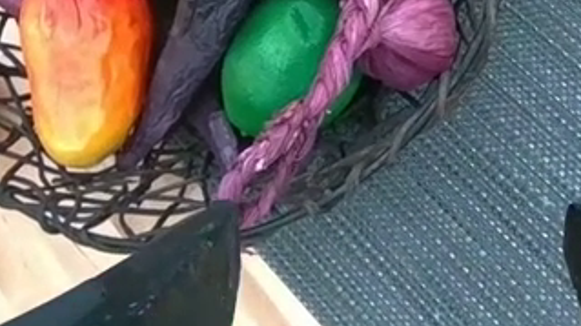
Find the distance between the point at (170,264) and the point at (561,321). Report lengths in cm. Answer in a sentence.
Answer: That's roughly 27.3 cm.
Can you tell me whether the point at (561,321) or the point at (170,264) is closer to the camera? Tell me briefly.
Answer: Closer: the point at (170,264)
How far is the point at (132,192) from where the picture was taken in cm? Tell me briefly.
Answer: Approximately 31.4 cm.
